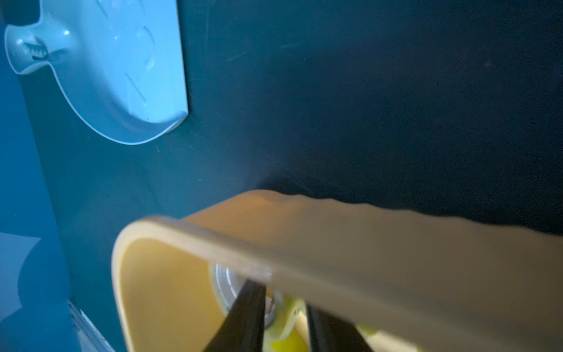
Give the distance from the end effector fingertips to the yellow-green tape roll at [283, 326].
2.3 centimeters
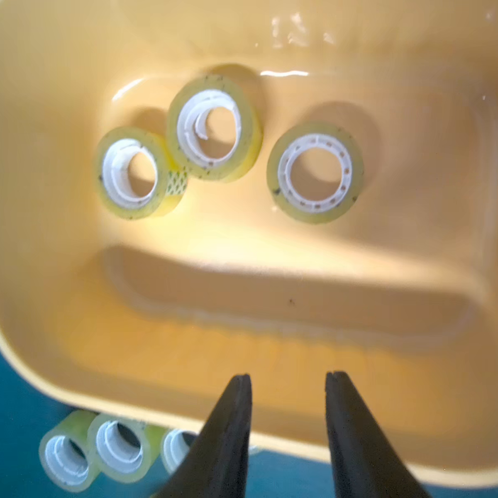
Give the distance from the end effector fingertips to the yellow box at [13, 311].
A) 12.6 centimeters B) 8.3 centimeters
A
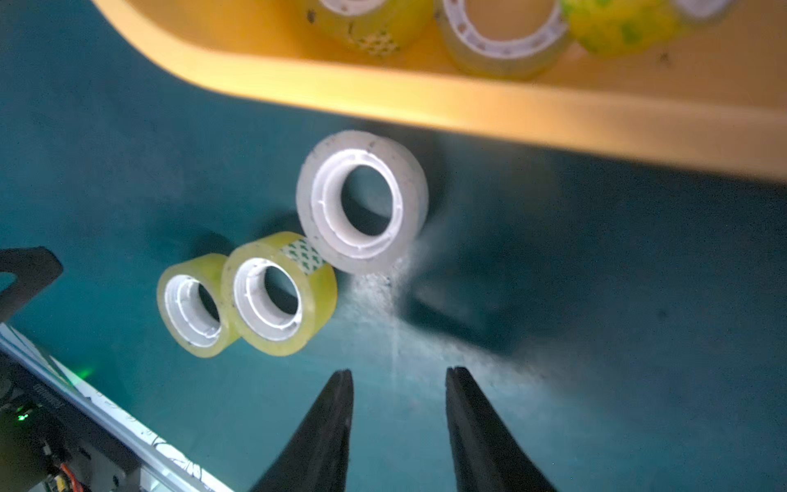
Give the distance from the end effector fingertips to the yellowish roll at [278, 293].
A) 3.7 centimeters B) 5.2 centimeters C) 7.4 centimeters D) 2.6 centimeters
C
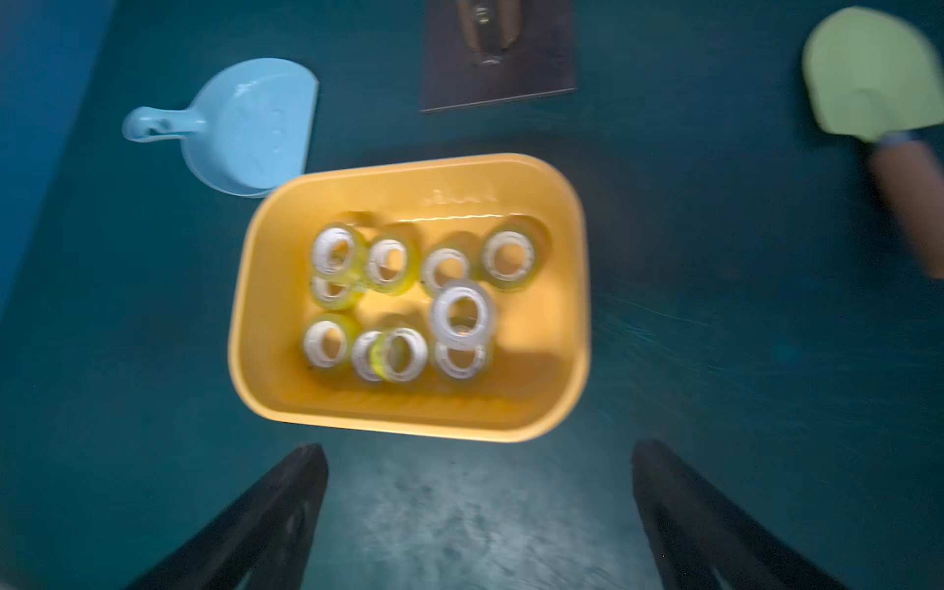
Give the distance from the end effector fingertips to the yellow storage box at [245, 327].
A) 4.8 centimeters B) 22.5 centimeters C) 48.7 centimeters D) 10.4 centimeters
B
